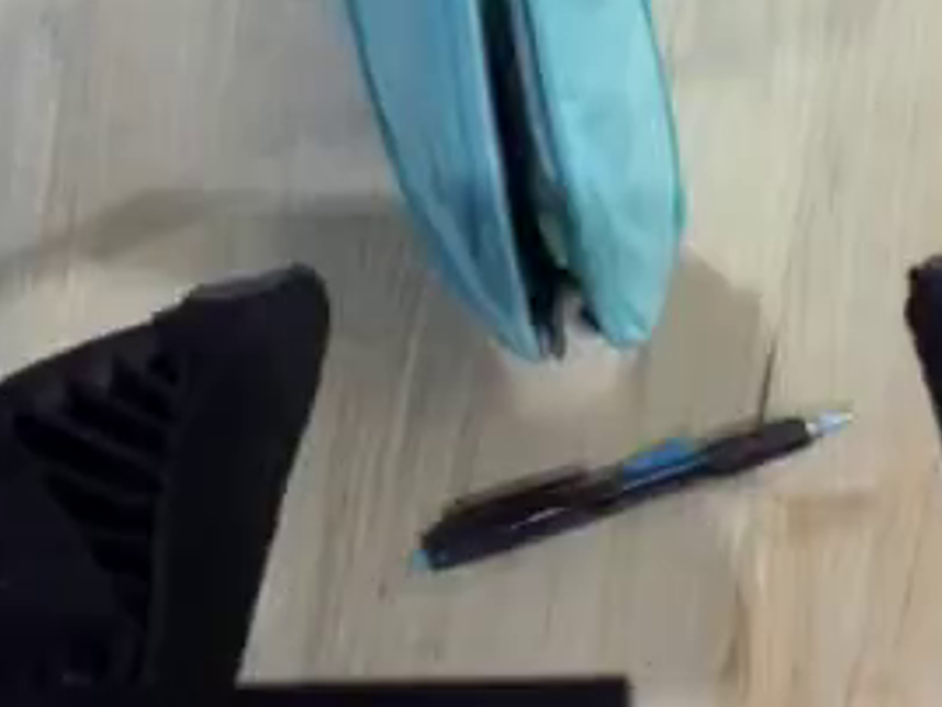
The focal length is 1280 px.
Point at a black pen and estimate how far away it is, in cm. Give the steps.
Location: (625, 484)
Edges: (420, 544), (846, 416)
Size in the image = √((846 - 420)² + (544 - 416)²) = 445 px
Real size ≈ 14.4 cm
Depth = focal length · real size / size in the image = 1280 · 14.4 / 445 = 41.4 cm
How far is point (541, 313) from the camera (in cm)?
33.7
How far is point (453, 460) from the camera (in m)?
0.401
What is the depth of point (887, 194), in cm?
42.6
